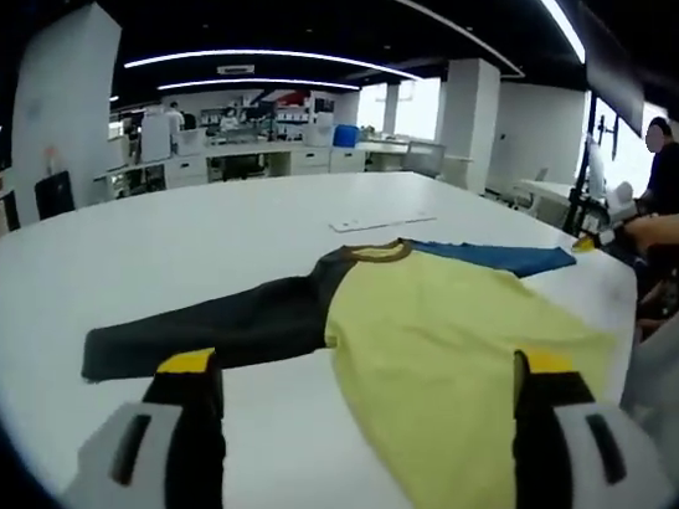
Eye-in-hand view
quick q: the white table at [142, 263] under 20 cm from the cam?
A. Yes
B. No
B. No

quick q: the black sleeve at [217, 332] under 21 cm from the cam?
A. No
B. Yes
A. No

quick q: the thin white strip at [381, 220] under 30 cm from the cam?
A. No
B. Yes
A. No

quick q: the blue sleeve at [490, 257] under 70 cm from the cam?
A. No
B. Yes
B. Yes

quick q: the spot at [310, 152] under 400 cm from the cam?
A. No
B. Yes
B. Yes

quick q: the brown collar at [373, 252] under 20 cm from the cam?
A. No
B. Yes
A. No

